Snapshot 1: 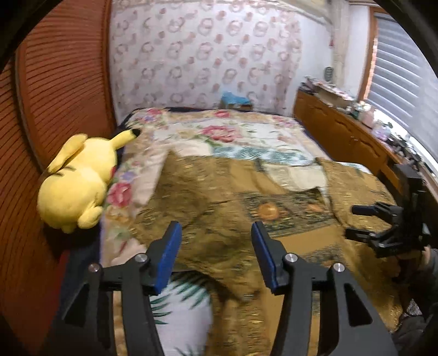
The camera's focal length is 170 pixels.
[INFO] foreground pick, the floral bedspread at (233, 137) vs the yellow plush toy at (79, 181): yellow plush toy
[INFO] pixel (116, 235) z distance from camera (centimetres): 41.3
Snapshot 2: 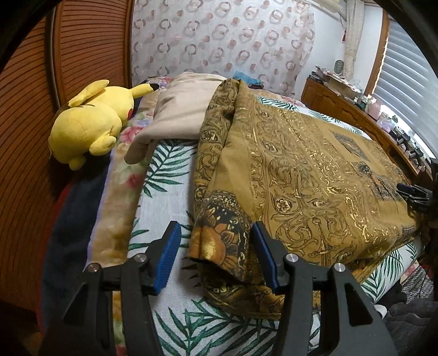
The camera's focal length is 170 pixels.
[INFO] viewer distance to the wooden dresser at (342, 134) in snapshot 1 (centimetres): 125.7
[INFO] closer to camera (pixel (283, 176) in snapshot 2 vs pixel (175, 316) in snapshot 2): pixel (175, 316) in snapshot 2
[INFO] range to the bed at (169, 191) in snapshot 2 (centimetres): 14.5
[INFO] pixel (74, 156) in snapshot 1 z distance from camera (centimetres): 40.5
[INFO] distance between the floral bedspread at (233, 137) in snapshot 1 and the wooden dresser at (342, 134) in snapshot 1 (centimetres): 116.8
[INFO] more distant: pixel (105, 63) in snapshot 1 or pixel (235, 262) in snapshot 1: pixel (105, 63) in snapshot 1
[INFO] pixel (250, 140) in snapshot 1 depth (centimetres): 98.8
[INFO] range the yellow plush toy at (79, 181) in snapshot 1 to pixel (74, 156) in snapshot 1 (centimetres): 12.9
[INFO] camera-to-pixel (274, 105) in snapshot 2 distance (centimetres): 35.8
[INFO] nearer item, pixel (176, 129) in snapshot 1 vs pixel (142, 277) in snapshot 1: pixel (142, 277) in snapshot 1
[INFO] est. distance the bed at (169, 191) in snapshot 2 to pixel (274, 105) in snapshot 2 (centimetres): 33.9
